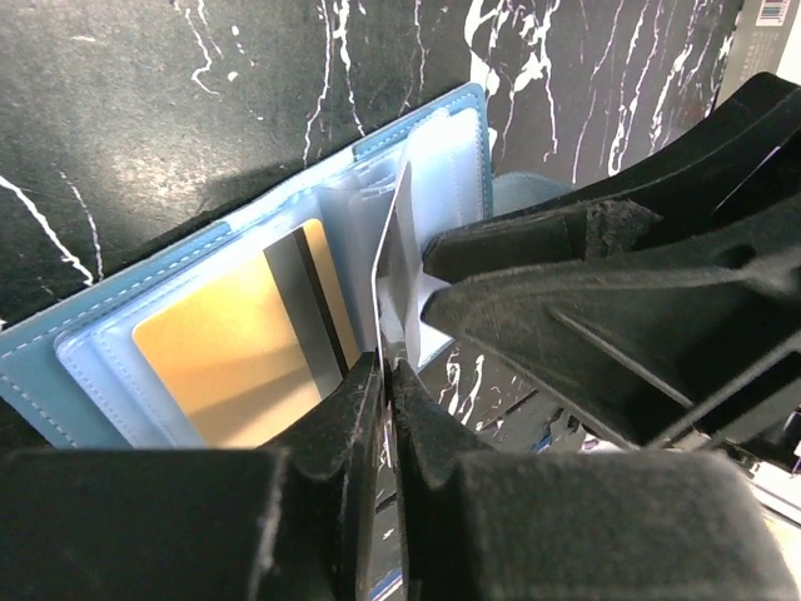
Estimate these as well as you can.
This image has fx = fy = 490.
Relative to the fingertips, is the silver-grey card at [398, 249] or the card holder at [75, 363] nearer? the silver-grey card
